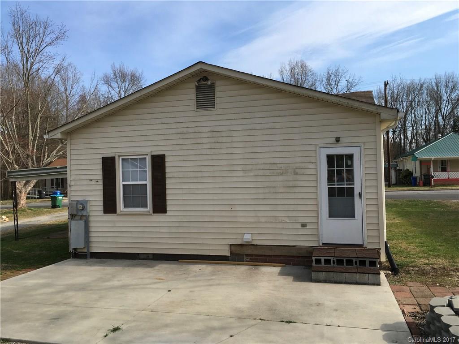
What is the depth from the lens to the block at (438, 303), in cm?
495.5
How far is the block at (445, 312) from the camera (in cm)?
462.6
